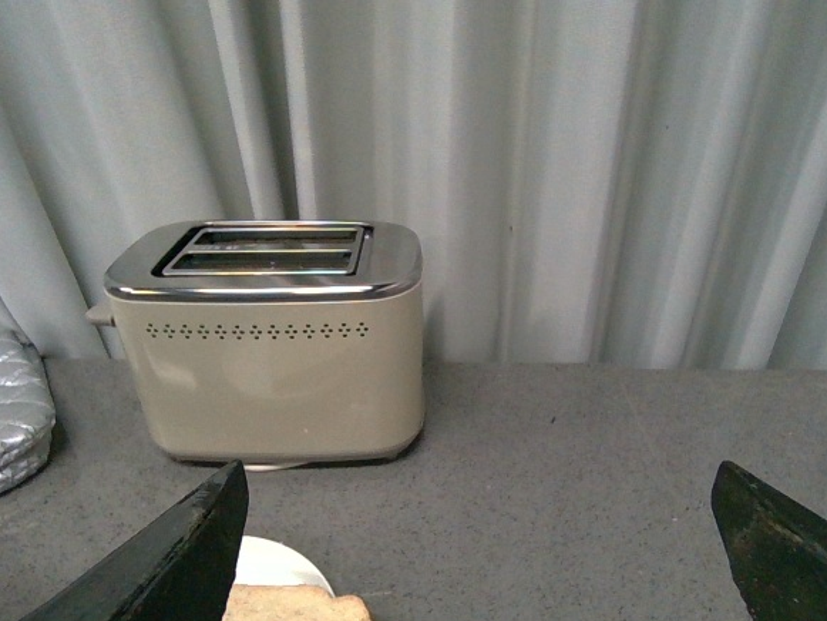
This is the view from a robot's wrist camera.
Query: Held up as a printed transparency and seen from its reverse side, which side of the toaster would the mitts be on, left or right?
Result: right
Query: If a robot told to pick up whichever of the toaster or the mitts is on the left grabbed the wrong one, which did it grab?
Result: the toaster
